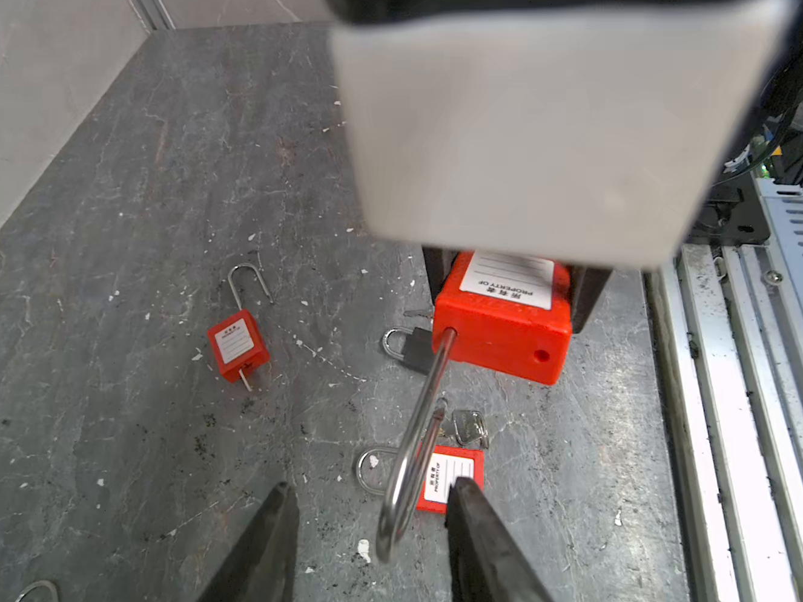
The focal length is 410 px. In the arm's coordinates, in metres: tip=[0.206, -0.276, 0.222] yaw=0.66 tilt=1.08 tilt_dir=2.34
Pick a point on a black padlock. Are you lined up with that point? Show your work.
Black padlock: at (413, 350)
Going straight down, the gripper lands at: (432, 552)
Error right in the picture ≈ -0.002 m
Error up in the picture ≈ 0.128 m
Picture right, in the arm's axes = (cos(yaw), sin(yaw)) = (cos(0.66), sin(0.66)) = (0.790, 0.613)
Picture up, in the arm's axes = (-sin(yaw), cos(yaw)) = (-0.613, 0.790)
Move = error right × picture right + error up × picture up = -0.002 × (0.790, 0.613) + 0.128 × (-0.613, 0.790) = (-0.080, 0.100) m
Target = tip + move = (0.206, -0.276) + (-0.080, 0.100) = (0.126, -0.176) m
Distance to move = √((-0.080)² + 0.100²) = 0.128 m
Lined up (within 0.02 m)? 0.128 ≥ 0.02, so no
